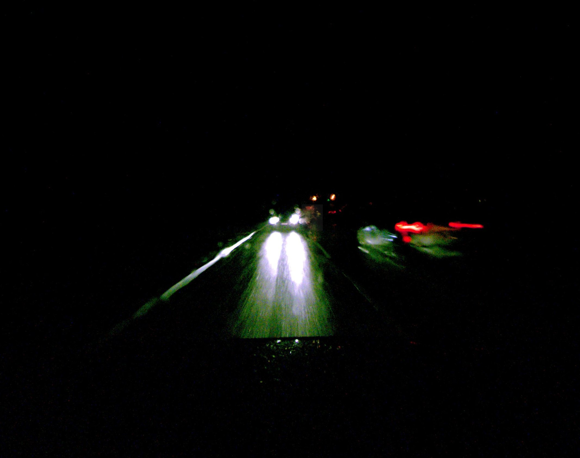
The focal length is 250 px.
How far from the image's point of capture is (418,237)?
17.1 ft

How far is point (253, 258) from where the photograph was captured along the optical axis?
29.0 feet

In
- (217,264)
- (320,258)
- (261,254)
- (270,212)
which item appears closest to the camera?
(217,264)

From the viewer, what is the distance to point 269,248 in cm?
1094

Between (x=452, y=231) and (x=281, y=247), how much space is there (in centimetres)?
744

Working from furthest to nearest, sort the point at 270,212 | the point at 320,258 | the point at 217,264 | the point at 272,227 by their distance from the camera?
the point at 270,212 > the point at 272,227 > the point at 320,258 > the point at 217,264

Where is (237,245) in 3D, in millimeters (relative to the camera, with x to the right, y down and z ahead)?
(-2445, 774, 11591)

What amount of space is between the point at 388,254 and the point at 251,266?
13.1ft

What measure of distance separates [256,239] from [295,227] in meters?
7.90

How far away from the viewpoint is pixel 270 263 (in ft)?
26.0

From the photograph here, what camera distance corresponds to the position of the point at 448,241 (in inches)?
185

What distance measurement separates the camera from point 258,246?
11703mm

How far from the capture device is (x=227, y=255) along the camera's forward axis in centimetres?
948

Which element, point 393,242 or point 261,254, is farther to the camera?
point 261,254

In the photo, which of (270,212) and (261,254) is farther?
(270,212)

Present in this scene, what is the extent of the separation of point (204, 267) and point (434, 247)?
570cm

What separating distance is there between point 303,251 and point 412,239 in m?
5.06

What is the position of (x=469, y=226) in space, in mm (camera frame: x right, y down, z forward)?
(3386, -56, 4700)

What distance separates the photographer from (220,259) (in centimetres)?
839

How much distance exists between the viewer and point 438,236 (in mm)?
4768

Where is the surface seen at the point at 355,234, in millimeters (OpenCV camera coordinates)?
(4370, 335, 16515)

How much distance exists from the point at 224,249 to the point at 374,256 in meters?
5.61

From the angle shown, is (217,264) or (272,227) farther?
(272,227)
